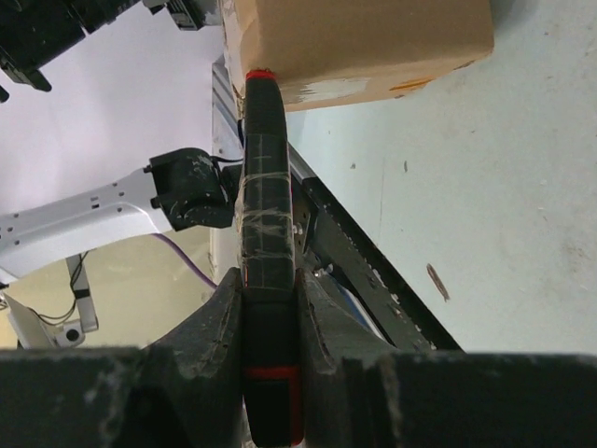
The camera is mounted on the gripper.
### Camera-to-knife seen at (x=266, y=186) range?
137mm

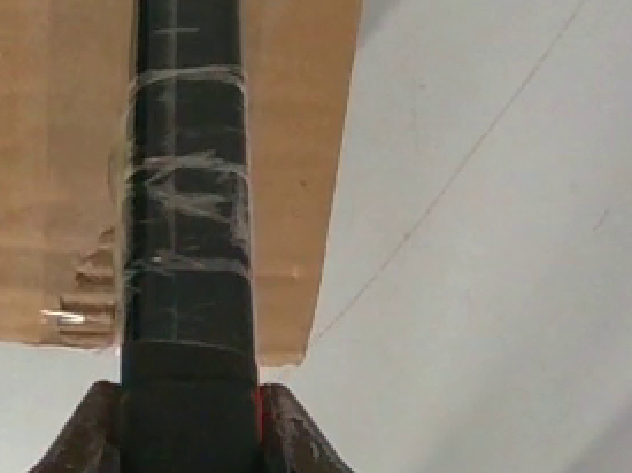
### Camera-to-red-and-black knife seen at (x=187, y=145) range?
135mm

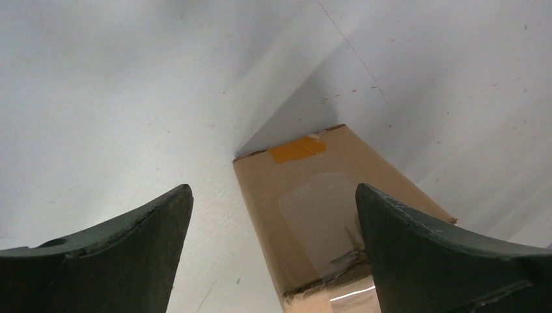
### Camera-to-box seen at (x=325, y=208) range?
164mm

